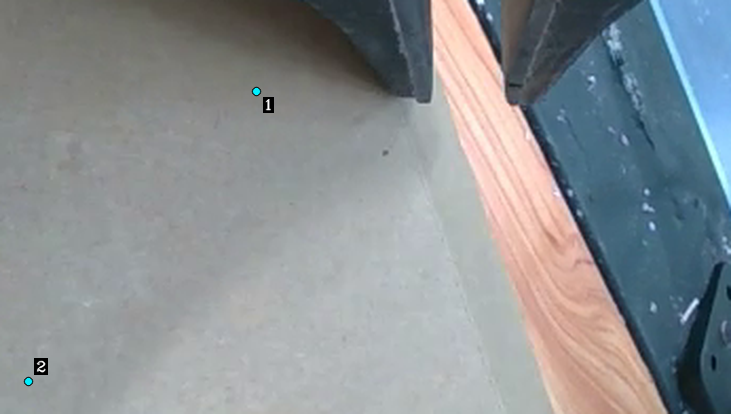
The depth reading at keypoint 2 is 9.9 centimeters.
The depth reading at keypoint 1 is 12.7 centimeters.
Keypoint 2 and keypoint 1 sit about 4.9 centimeters from each other.
